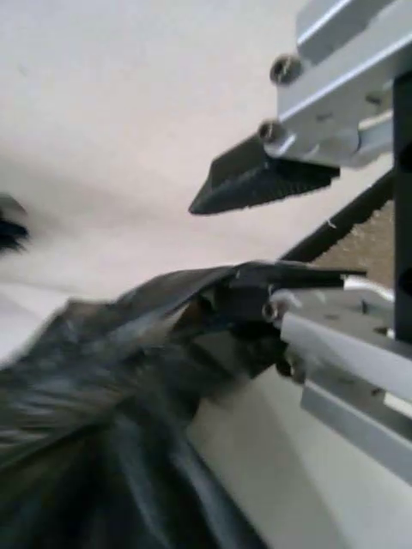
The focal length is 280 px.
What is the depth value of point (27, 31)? Depth: 24 centimetres.
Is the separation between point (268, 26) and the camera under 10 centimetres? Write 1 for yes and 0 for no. 0
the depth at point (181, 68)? Its depth is about 28 centimetres.
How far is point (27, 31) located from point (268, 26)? Approximately 17 centimetres.
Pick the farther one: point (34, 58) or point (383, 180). Point (383, 180) is further away.
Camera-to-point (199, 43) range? That's 27 centimetres.
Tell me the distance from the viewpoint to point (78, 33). Roughly 24 centimetres.
